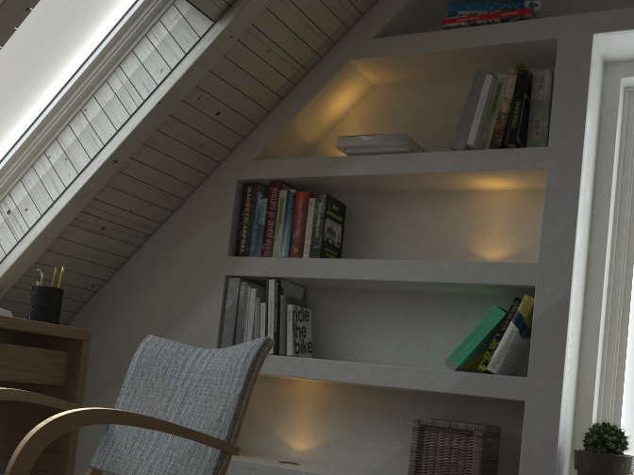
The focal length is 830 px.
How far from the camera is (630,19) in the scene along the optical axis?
93.7 inches

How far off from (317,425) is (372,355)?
0.30 meters

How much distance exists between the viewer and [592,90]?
2.45 metres

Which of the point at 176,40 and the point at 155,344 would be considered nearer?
the point at 155,344

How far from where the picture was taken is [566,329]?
89.1 inches

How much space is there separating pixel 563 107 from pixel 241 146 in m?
1.07

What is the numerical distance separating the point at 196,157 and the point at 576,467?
1537mm

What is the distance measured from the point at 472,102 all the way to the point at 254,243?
0.84m

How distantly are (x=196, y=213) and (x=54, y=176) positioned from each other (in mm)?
526

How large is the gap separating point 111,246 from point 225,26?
3.02 ft

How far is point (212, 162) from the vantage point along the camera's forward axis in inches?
113

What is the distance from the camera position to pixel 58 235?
263 cm

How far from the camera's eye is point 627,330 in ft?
8.15

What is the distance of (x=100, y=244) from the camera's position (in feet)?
9.35

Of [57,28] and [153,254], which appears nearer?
[57,28]

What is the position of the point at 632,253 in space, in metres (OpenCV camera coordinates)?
(0.94, 0.05, 2.53)

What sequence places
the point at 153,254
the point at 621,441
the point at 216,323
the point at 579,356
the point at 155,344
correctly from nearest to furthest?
the point at 155,344 → the point at 621,441 → the point at 579,356 → the point at 216,323 → the point at 153,254

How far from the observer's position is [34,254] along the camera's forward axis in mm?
2626

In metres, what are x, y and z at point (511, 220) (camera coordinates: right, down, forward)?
(0.60, -0.05, 2.61)

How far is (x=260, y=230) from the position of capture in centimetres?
281

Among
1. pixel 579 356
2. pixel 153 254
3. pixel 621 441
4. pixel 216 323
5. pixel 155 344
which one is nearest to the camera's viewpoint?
pixel 155 344

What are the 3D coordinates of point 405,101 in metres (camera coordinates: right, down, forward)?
(0.29, -0.45, 2.87)

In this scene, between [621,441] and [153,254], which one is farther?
[153,254]
